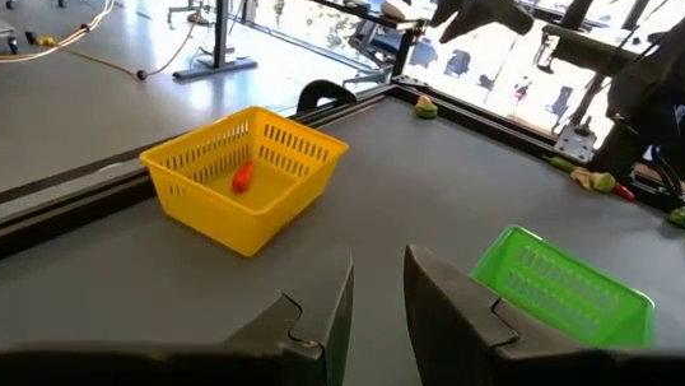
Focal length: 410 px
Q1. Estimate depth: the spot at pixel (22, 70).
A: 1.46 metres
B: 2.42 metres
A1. B: 2.42 metres

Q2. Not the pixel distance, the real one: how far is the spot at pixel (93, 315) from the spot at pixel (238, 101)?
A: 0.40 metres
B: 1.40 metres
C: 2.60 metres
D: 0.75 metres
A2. C: 2.60 metres

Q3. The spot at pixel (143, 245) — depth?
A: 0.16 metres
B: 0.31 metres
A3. B: 0.31 metres

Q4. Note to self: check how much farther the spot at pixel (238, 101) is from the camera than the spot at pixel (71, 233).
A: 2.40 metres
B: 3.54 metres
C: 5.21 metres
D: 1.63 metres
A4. A: 2.40 metres

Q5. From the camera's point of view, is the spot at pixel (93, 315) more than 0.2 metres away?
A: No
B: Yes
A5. B: Yes

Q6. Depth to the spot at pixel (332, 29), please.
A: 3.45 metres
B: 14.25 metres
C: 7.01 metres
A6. A: 3.45 metres

